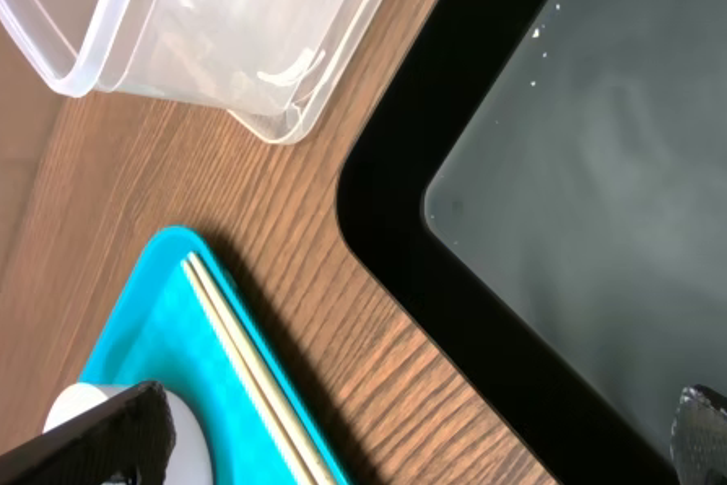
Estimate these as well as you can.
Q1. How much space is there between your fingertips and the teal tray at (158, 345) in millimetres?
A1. 294 mm

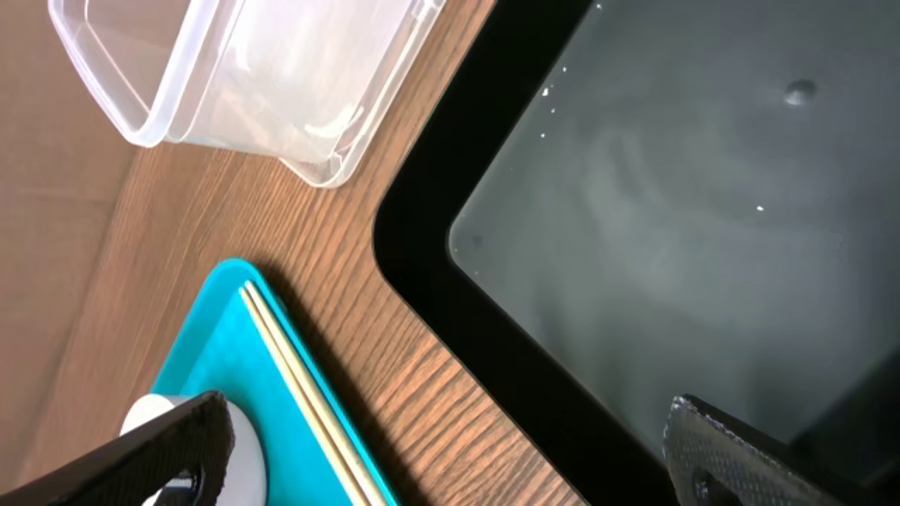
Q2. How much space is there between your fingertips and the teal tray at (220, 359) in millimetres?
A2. 294 mm

